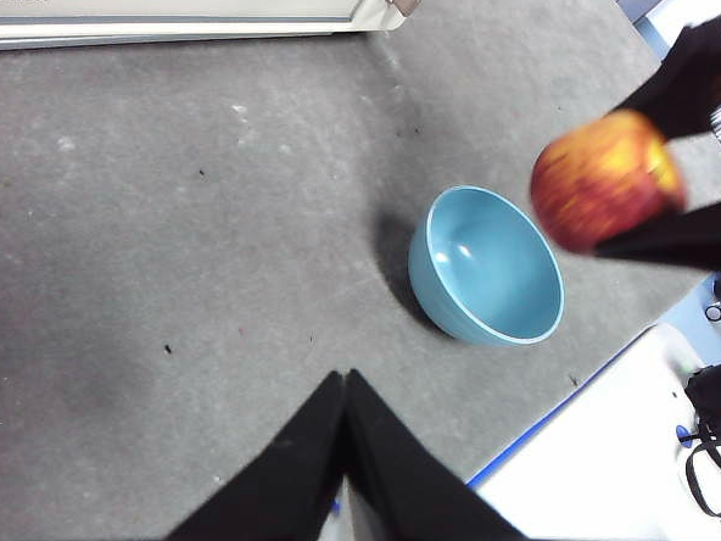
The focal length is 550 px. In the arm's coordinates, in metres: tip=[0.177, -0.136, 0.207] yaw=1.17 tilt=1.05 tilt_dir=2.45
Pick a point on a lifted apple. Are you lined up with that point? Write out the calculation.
Lifted apple: at (605, 179)
Going straight down, the gripper lands at: (169, 528)
Gap right in the image ≈ 0.118 m
Gap up in the image ≈ 0.109 m
Image right, in the arm's axes = (cos(yaw), sin(yaw)) = (cos(1.17), sin(1.17)) = (0.390, 0.921)
Image up, in the arm's axes = (-sin(yaw), cos(yaw)) = (-0.921, 0.390)
Move = gap right × image right + gap up × image up = 0.118 × (0.390, 0.921) + 0.109 × (-0.921, 0.390) = (-0.054, 0.151) m
Target = tip + move = (0.177, -0.136) + (-0.054, 0.151) = (0.123, 0.015) m
Length of the move = √((-0.054)² + 0.151²) = 0.160 m
Lined up (within 0.02 m)? 0.160 ≥ 0.02, so no
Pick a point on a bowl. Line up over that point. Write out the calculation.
Bowl: at (486, 265)
Going straight down, the gripper lands at: (169, 528)
Gap right in the image ≈ 0.213 m
Gap up in the image ≈ 0.204 m
Image right, in the arm's axes = (cos(yaw), sin(yaw)) = (cos(1.17), sin(1.17)) = (0.390, 0.921)
Image up, in the arm's axes = (-sin(yaw), cos(yaw)) = (-0.921, 0.390)
Move = gap right × image right + gap up × image up = 0.213 × (0.390, 0.921) + 0.204 × (-0.921, 0.390) = (-0.105, 0.276) m
Target = tip + move = (0.177, -0.136) + (-0.105, 0.276) = (0.072, 0.140) m
Length of the move = √((-0.105)² + 0.276²) = 0.295 m
Lined up before moving (within 0.02 m)? 0.295 ≥ 0.02, so no
